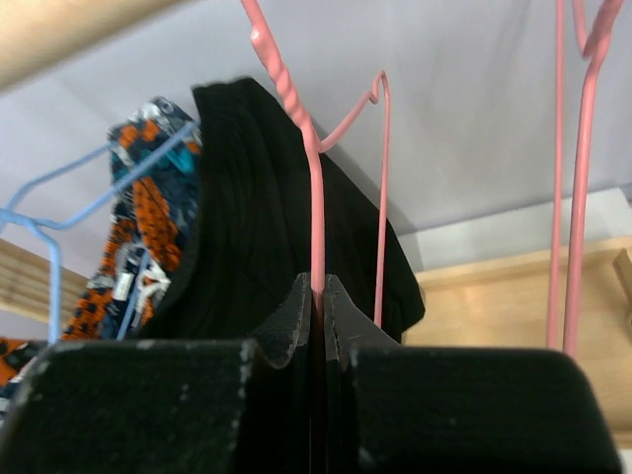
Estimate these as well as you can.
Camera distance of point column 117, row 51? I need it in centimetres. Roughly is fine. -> 35 cm
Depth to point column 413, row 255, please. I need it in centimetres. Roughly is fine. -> 62 cm
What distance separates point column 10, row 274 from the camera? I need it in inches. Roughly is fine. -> 11 in
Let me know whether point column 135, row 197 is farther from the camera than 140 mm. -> yes
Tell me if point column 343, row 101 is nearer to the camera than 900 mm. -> yes
